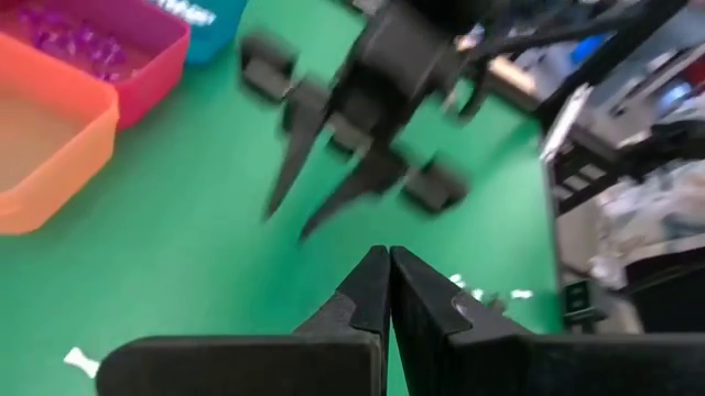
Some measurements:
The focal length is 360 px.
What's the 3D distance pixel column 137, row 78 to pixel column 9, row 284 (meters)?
0.184
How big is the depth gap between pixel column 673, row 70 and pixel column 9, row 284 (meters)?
2.797
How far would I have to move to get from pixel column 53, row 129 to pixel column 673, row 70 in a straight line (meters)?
4.189
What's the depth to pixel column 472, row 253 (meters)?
0.442
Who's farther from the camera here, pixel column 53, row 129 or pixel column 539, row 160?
pixel column 539, row 160
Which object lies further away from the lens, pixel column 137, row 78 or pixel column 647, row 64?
pixel column 647, row 64
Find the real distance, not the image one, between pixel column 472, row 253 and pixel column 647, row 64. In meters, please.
3.768
